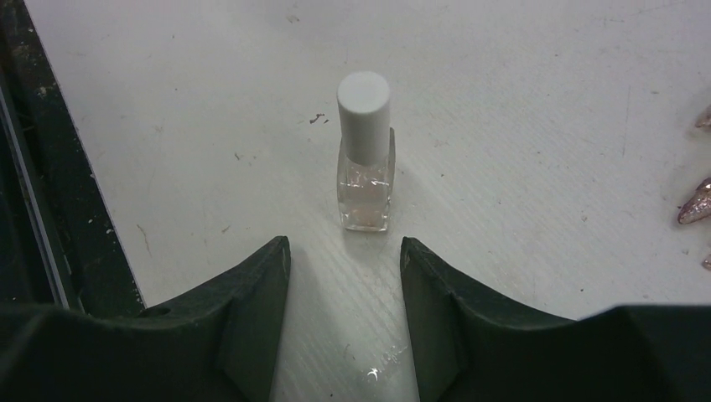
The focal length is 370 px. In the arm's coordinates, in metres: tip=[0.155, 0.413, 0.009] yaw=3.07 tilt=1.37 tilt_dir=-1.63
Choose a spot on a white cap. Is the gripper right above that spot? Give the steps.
White cap: pixel (364, 90)
Spot straight below the gripper: (346, 249)
Offset right in the image: about 0.009 m
Offset up in the image: about 0.021 m
Image right, in the arm's axes = (cos(yaw), sin(yaw)) = (cos(3.07), sin(3.07)) = (-0.997, 0.072)
Image up, in the arm's axes = (-sin(yaw), cos(yaw)) = (-0.072, -0.997)
Move = offset right * image right + offset up * image up = 0.009 * (-0.997, 0.072) + 0.021 * (-0.072, -0.997) = (-0.010, -0.020) m
New position = tip + move = (0.155, 0.413) + (-0.010, -0.020) = (0.145, 0.393) m
Length of the move = sqrt((-0.010)^2 + (-0.020)^2) = 0.022 m
Lined up (within 0.02 m)? 0.022 >= 0.02, so no
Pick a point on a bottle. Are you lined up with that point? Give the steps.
Bottle: pixel (366, 155)
Spot straight below the gripper: (346, 249)
Offset right in the image: about 0.009 m
Offset up in the image: about 0.013 m
Image right, in the arm's axes = (cos(yaw), sin(yaw)) = (cos(3.07), sin(3.07)) = (-0.997, 0.072)
Image up, in the arm's axes = (-sin(yaw), cos(yaw)) = (-0.072, -0.997)
Move = offset right * image right + offset up * image up = 0.009 * (-0.997, 0.072) + 0.013 * (-0.072, -0.997) = (-0.010, -0.012) m
New position = tip + move = (0.155, 0.413) + (-0.010, -0.012) = (0.145, 0.401) m
Length of the move = sqrt((-0.010)^2 + (-0.012)^2) = 0.016 m
Lined up (within 0.02 m)? 0.016 < 0.02, so yes
